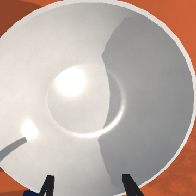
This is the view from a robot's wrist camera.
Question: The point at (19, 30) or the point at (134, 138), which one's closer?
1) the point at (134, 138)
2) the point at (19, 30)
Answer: 2)

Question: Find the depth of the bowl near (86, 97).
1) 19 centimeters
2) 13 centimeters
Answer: 1)

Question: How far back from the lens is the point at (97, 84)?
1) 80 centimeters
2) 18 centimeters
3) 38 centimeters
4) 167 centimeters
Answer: 2)

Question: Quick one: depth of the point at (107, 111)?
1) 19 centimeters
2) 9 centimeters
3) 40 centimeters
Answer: 1)

